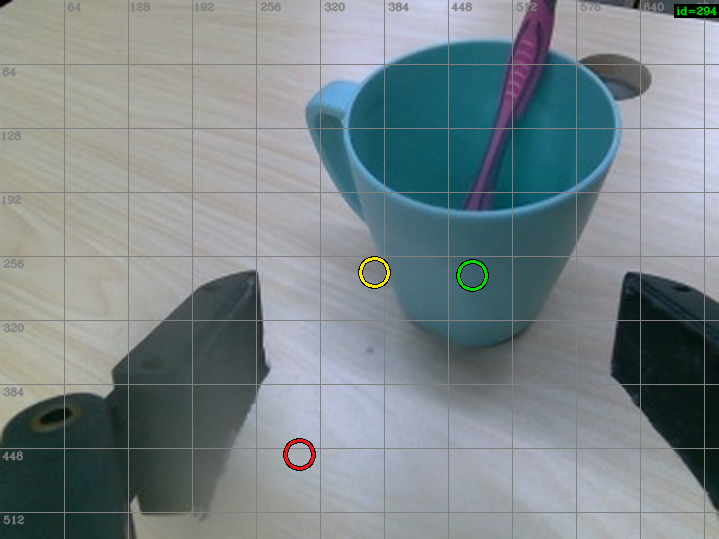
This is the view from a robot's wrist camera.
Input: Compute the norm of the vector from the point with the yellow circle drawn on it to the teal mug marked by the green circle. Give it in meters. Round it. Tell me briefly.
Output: About 0.09 metres, straight-line.
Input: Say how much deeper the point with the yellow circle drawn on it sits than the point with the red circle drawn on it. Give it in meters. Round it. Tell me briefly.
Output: Just about 0.04 metres.
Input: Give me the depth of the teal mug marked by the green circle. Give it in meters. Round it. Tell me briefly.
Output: The depth is 0.16 metres.
